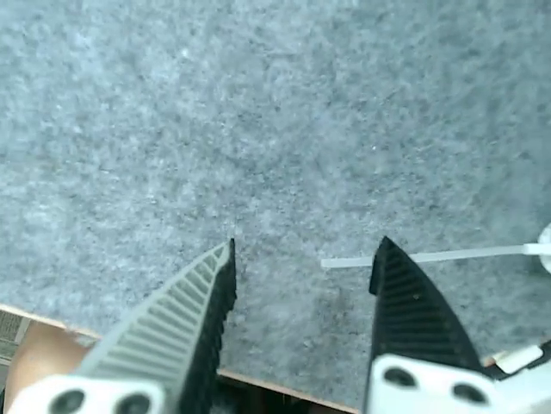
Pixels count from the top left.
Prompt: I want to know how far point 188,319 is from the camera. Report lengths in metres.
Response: 0.095 m

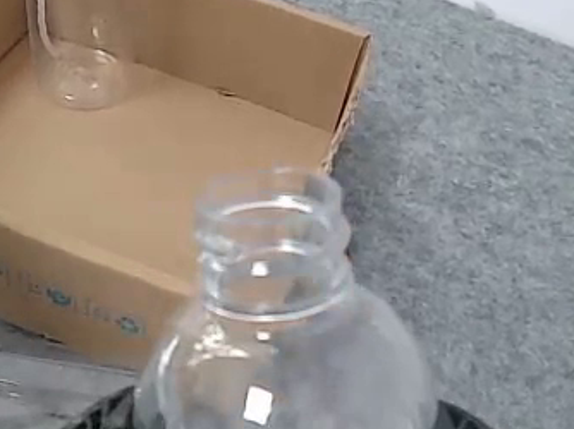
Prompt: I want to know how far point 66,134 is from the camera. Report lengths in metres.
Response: 0.358 m

